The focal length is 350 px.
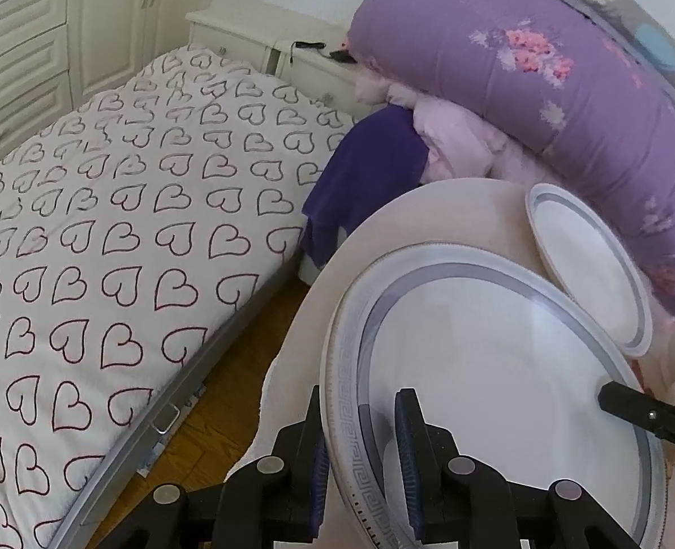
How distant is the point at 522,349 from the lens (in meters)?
0.18

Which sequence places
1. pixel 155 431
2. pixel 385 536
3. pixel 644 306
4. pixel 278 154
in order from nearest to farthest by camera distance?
1. pixel 385 536
2. pixel 644 306
3. pixel 155 431
4. pixel 278 154

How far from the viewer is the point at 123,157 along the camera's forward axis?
0.84 meters

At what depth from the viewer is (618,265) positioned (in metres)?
0.38

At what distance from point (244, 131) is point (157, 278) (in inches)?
21.61

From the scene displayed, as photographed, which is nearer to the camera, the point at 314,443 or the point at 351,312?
the point at 314,443

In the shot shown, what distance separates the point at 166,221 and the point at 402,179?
1.771 ft

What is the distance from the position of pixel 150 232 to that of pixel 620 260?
0.89 metres

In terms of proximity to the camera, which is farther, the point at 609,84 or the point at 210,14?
the point at 210,14

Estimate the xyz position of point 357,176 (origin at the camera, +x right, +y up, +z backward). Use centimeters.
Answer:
(4.0, 20.3, -73.4)

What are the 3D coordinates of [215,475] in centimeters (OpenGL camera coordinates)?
(-32.5, -50.7, -79.4)

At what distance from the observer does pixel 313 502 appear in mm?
70

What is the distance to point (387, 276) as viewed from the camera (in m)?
0.16

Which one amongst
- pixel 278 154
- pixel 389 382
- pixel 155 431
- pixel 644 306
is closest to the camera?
pixel 389 382

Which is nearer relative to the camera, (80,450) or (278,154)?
(80,450)

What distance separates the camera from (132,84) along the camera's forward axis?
104.0 centimetres

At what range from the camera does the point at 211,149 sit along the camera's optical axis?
93.9 centimetres

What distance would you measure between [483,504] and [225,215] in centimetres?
86.0

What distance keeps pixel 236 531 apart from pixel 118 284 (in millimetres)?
755

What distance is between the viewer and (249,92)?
1.14 meters

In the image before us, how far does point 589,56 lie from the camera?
47.2cm

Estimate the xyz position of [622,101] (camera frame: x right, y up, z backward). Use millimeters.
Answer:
(518, 342, -463)

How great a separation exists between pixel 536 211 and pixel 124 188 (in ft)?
2.91
